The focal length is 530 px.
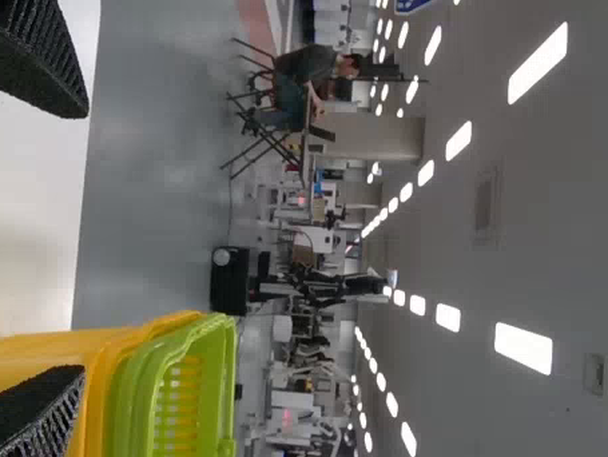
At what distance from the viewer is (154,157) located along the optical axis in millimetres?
2970

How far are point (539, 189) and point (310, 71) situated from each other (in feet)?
7.139

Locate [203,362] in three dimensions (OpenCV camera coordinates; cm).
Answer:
(-9.8, 13.1, 50.7)

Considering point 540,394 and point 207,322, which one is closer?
point 207,322

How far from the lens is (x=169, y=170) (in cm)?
322.4

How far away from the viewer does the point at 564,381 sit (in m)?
3.672

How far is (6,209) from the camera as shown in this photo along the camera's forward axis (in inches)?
19.48

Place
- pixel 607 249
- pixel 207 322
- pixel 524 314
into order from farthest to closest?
pixel 524 314
pixel 607 249
pixel 207 322

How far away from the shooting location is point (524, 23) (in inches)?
195.67

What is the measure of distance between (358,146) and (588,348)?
494.0cm

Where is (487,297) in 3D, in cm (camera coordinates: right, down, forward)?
(186.7, 70.6, 538.4)

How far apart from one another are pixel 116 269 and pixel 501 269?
148.55 inches

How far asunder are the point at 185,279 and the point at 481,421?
3399 mm

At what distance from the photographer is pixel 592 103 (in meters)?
3.601

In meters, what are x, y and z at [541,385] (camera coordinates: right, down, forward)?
(1.810, 1.199, 3.990)

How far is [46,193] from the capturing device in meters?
0.564

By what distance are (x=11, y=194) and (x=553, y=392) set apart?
4.110 meters

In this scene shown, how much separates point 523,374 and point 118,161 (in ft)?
11.944

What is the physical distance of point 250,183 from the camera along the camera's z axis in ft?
20.243

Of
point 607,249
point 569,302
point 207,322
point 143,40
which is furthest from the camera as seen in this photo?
point 569,302

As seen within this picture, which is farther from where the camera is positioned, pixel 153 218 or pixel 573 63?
pixel 573 63

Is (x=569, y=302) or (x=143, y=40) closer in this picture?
(x=143, y=40)

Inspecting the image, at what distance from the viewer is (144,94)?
2763 millimetres
